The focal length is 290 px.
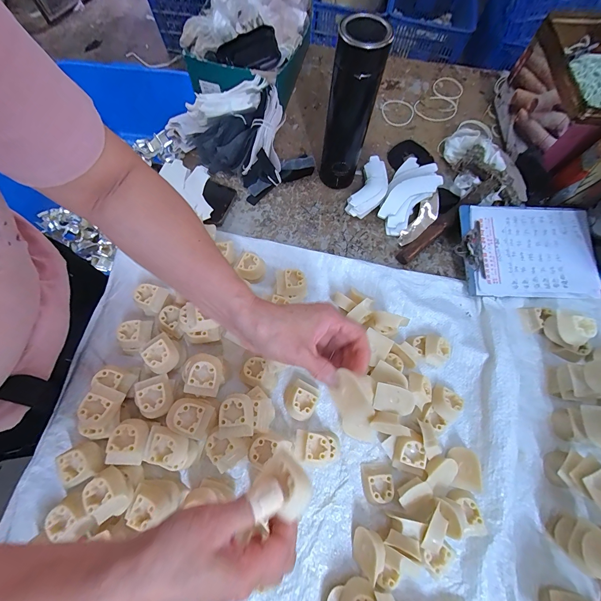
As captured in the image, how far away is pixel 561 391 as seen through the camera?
0.398 metres

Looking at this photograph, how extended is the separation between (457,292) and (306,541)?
40.0cm

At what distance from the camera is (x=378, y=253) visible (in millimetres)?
484

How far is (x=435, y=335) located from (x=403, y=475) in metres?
0.191

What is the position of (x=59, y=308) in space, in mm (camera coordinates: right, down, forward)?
(-317, 11, 377)

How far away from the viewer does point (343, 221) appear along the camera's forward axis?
0.506 metres

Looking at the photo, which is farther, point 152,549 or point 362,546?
point 362,546

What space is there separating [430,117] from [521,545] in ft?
2.384

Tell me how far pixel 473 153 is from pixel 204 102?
0.470m

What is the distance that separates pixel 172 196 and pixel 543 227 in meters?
0.558

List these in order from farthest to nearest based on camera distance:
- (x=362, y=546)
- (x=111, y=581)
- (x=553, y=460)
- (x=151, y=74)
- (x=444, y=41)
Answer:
1. (x=444, y=41)
2. (x=151, y=74)
3. (x=553, y=460)
4. (x=362, y=546)
5. (x=111, y=581)

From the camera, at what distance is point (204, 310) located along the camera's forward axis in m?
0.275

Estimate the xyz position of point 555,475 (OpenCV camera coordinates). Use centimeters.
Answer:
(32.7, 22.5, 36.8)

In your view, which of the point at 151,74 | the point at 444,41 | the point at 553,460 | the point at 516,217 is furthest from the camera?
the point at 444,41

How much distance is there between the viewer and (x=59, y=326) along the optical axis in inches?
14.88

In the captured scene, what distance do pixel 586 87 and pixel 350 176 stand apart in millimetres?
383

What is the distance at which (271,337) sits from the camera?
248mm

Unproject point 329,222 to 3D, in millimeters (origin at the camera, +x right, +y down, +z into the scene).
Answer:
(52, -138, 505)

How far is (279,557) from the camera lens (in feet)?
0.665

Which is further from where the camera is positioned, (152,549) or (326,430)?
(326,430)

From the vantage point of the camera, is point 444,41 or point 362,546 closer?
point 362,546

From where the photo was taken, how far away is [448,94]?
614 millimetres

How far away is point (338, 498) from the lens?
1.171ft
